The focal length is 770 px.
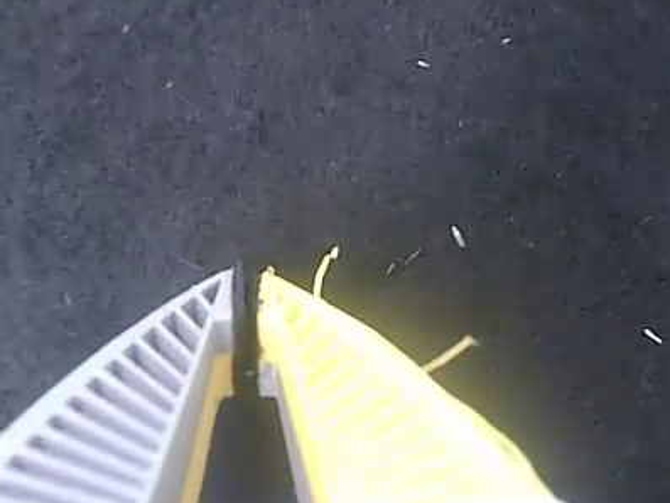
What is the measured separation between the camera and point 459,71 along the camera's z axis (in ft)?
0.441

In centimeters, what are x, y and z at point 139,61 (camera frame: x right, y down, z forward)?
(-3.4, -3.2, 12.9)

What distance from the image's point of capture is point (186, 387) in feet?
0.328

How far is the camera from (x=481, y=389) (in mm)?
136

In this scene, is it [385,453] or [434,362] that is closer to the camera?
[385,453]

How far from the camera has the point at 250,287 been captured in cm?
13.3

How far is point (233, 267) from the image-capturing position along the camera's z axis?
0.131 metres

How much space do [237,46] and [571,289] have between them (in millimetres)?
72

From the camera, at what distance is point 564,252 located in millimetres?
137

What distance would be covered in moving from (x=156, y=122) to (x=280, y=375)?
5.0 centimetres

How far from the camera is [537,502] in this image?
3.14 inches

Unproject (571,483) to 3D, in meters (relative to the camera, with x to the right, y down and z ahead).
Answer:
(0.040, 0.039, 0.137)

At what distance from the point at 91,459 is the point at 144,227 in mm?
51

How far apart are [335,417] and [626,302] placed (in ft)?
0.218

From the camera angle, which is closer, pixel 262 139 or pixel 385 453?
pixel 385 453

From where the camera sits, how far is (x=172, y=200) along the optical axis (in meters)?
0.131

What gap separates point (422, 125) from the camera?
0.440 feet

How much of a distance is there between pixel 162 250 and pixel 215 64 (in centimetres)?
3.3

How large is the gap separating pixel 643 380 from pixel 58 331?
0.101m

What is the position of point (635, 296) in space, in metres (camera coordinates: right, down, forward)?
(0.053, 0.008, 0.137)
